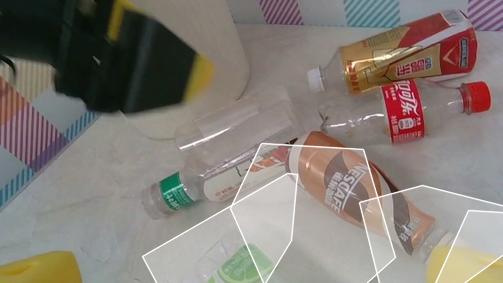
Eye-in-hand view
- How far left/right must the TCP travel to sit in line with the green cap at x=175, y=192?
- 0.082 metres to the left
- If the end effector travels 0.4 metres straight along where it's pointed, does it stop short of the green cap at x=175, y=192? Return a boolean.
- False
